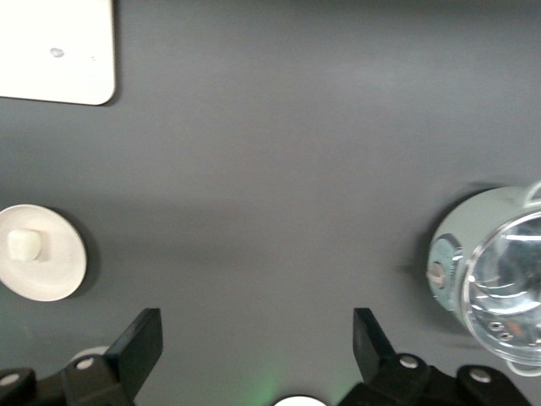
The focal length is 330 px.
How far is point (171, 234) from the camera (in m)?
0.618
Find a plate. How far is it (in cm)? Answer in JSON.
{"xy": [63, 266], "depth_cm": 64.4}
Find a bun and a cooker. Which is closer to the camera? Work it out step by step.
Bun: at (24, 245), depth ≈ 59.9 cm
Cooker: at (494, 271), depth ≈ 54.3 cm
Depths: 54.3 < 59.9
Answer: cooker
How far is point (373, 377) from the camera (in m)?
0.108
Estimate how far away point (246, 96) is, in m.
0.546
